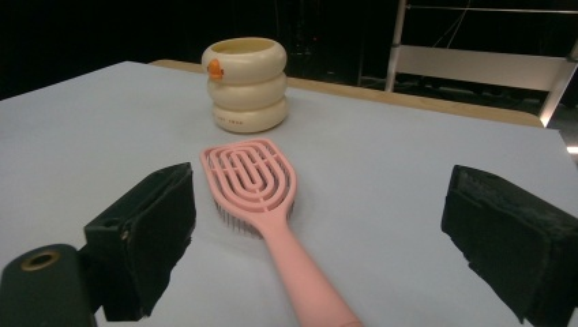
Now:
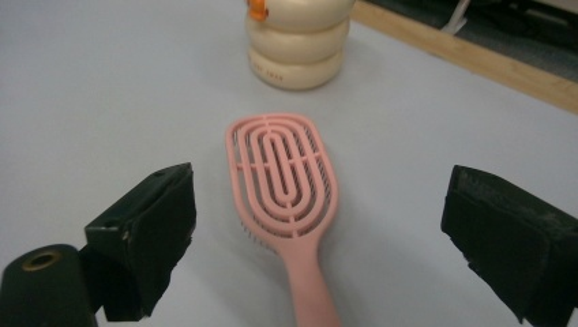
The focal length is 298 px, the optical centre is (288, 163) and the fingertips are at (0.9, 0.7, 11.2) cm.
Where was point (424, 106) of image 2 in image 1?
[358, 128]
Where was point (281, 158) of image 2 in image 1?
[247, 163]
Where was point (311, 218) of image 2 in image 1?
[276, 197]
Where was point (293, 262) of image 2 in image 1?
[268, 229]
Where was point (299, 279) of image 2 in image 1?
[276, 241]
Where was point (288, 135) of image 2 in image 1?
[250, 150]
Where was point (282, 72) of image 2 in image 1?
[241, 119]
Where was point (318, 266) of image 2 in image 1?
[289, 230]
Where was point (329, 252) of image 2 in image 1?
[299, 230]
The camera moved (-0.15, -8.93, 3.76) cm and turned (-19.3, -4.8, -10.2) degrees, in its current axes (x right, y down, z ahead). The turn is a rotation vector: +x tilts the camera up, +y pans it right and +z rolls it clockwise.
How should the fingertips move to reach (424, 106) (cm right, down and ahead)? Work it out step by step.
In image 1: (358, 128)
Lens distortion: small
Without the rotation = (358, 128) rotated by (19.3, 4.8, 10.2) degrees = (409, 34)
Shift in y = 34 − 106 = -72 px
Pixels from centre = 34 − 163 = -129 px
Depth = (focal length × move down − pixels from centre × move ahead) ÷ shift = (298 × (-8.93) − (-129) × 3.76) ÷ (-72) = (-2661.14 − (-485.04)) ÷ (-72) = -2176.1 ÷ (-72) = 30.2 cm
Right of the camera = (x − centre x) × depth ÷ focal length = (424 − 288) × 30.2 ÷ 298 = 13.8 cm
Down from the camera = (y − centre y) × depth ÷ focal length = (106 − 163) × 30.2 ÷ 298 = -5.8 cm
Offset = (right, down, depth) − fingertips = (13.8, -5.8, 30.2) − (0.9, 0.7, 11.2) = (12.9, -6.5, 19.0) cm
Between the fingers? no
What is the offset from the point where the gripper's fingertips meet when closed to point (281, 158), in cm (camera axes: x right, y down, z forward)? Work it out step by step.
In image 1: (247, 163)
Lens distortion: small
Without the rotation = (247, 163) rotated by (19.3, 4.8, 10.2) degrees = (281, 54)
Shift in y = 54 − 158 = -104 px
Pixels from centre = 54 − 163 = -109 px
Depth = (focal length × move down − pixels from centre × move ahead) ÷ shift = (298 × (-8.93) − (-109) × 3.76) ÷ (-104) = (-2661.14 − (-409.84)) ÷ (-104) = -2251.3 ÷ (-104) = 21.6 cm
Right of the camera = (x − centre x) × depth ÷ focal length = (281 − 288) × 21.6 ÷ 298 = -0.5 cm
Down from the camera = (y − centre y) × depth ÷ focal length = (158 − 163) × 21.6 ÷ 298 = -0.4 cm
Offset = (right, down, depth) − fingertips = (-0.5, -0.4, 21.6) − (0.9, 0.7, 11.2) = (-1.4, -1.1, 10.4) cm
Between the fingers? no
